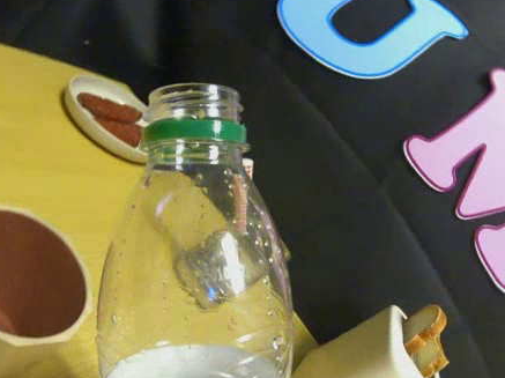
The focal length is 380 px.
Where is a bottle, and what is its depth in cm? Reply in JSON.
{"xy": [193, 290], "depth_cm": 9.8}
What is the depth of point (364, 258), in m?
0.59
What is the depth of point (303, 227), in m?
0.63
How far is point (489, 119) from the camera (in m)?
0.46
